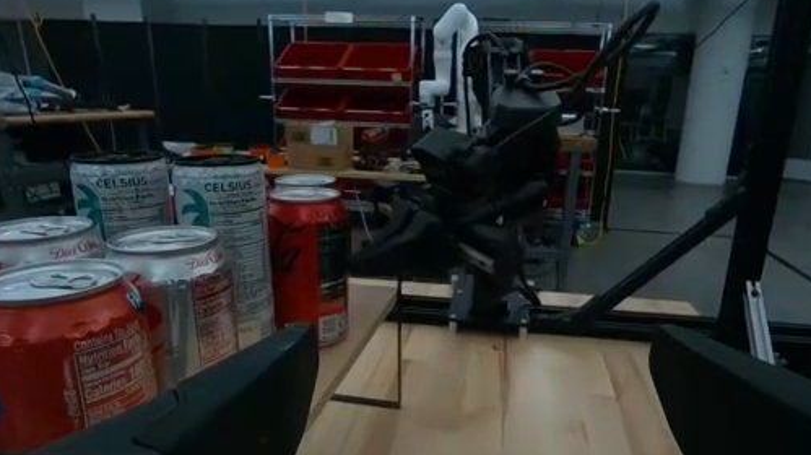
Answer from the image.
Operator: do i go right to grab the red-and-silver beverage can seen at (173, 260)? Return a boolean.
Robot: false
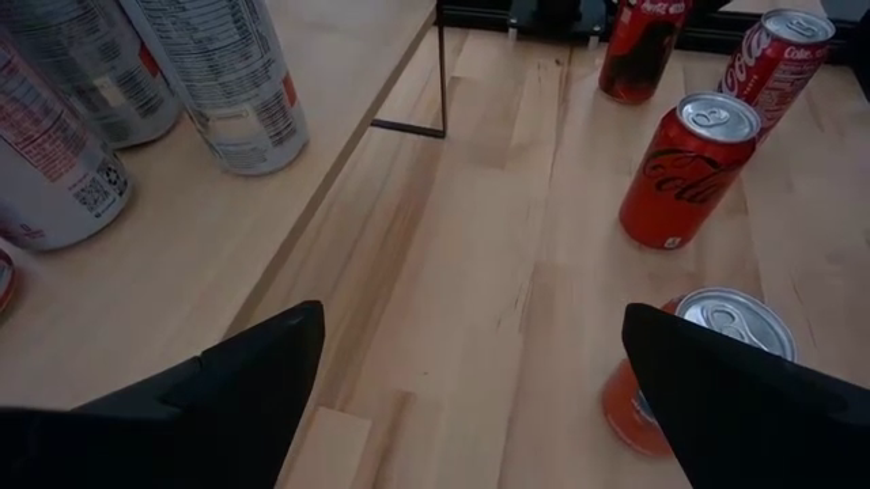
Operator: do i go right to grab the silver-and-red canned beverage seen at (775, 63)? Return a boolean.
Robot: true
